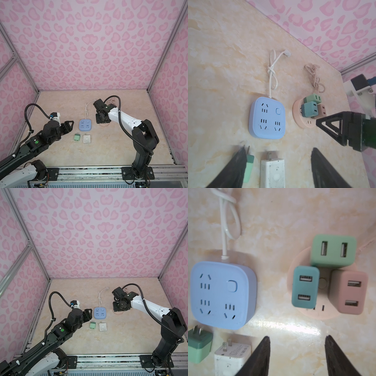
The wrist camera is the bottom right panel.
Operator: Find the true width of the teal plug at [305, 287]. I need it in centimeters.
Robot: 2.5 centimeters
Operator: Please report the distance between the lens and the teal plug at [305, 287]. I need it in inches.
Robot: 4.1 inches
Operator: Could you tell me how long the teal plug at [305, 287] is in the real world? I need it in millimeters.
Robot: 40 millimeters
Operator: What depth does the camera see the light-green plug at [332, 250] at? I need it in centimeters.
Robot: 9.7 centimeters
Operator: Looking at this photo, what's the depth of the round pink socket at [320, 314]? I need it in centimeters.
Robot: 15.2 centimeters
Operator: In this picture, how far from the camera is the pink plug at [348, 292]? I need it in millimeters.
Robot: 101 millimeters
